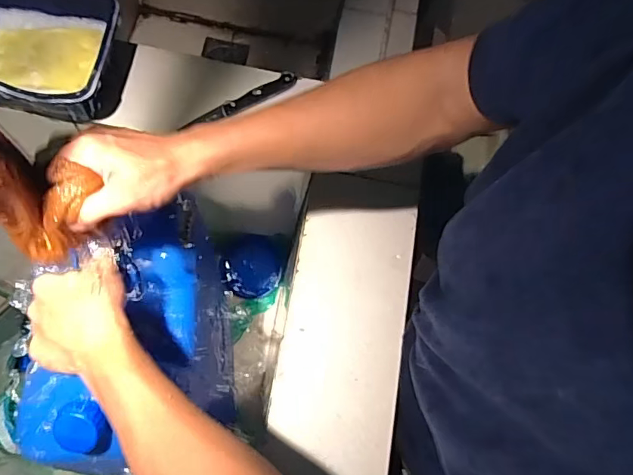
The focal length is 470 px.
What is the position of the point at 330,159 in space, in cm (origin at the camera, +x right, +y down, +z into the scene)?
(1.0, -6.6, 40.8)

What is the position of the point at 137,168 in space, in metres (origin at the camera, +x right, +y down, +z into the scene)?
(-0.140, -0.054, 0.349)

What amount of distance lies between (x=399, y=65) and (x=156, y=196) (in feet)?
0.720

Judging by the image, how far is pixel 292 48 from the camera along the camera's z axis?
1.110m

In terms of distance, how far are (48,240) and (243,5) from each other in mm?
887

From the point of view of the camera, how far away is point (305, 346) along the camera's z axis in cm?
54.7

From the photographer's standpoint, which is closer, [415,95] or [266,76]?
[415,95]

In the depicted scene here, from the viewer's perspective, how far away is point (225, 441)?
0.891 feet

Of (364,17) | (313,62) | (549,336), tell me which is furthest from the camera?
(313,62)

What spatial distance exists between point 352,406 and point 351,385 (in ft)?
0.078

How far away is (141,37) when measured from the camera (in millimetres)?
1132

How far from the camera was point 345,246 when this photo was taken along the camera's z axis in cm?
60.3

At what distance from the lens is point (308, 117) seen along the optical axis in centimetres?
38.7

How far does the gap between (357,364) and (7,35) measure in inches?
24.24

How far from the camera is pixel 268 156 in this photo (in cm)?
39.2

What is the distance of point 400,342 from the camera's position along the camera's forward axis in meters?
0.566

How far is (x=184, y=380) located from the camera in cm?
42.6

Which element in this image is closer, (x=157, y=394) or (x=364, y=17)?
(x=157, y=394)

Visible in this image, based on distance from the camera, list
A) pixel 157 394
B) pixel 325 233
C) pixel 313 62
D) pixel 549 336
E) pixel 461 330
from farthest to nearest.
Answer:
1. pixel 313 62
2. pixel 325 233
3. pixel 461 330
4. pixel 157 394
5. pixel 549 336

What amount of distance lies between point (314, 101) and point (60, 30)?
41.5 centimetres

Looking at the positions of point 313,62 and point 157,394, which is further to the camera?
point 313,62

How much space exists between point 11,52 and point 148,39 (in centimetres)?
62.2

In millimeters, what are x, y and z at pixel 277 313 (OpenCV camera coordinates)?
(-82, 153, 920)
